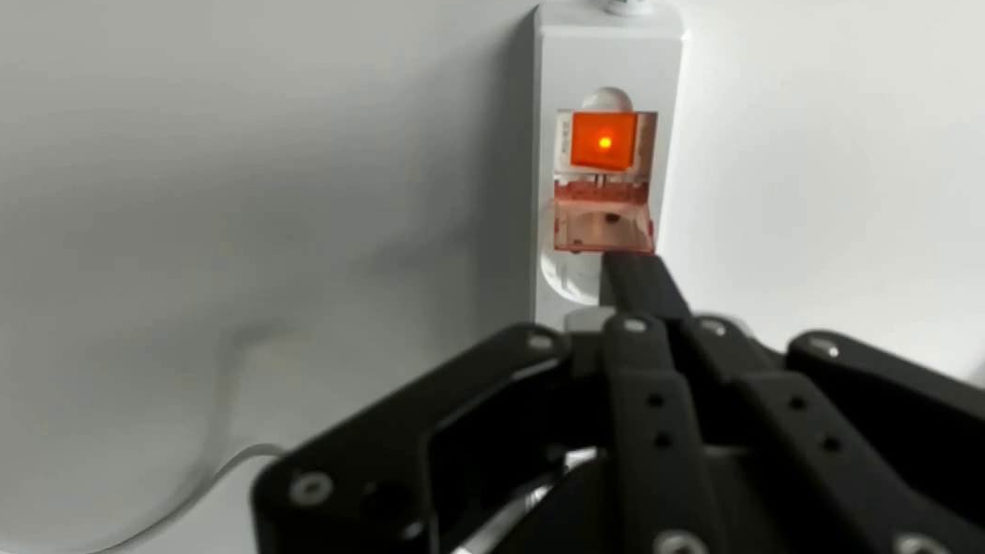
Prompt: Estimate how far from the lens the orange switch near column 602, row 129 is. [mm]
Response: Approximately 227 mm

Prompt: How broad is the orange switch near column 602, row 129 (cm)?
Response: Approximately 2.1 cm

